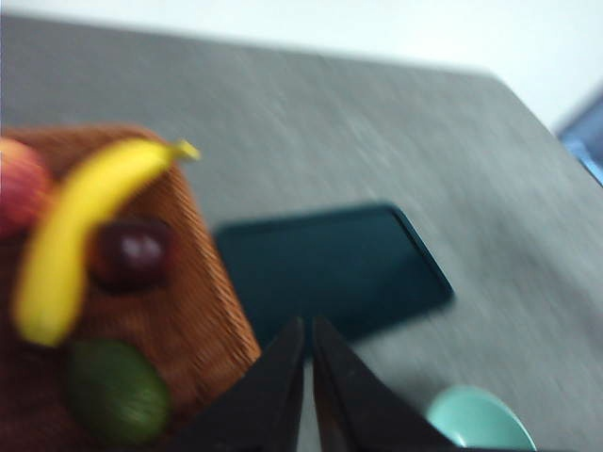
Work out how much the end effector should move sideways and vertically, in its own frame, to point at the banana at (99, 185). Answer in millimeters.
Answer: 173 millimeters left; 22 millimeters down
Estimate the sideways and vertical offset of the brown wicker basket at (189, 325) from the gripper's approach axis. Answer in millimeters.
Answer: 99 millimeters left; 130 millimeters down
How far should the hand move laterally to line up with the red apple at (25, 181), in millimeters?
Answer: 207 millimeters left
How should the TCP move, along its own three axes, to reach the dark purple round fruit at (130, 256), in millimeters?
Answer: 135 millimeters left; 63 millimeters down; 190 millimeters forward
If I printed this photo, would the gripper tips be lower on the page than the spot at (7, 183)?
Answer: yes
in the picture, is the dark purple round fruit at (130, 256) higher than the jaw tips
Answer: yes
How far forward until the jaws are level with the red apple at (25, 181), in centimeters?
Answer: 20.0 centimeters
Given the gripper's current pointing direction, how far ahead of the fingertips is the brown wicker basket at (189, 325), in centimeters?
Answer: 19.8 centimeters
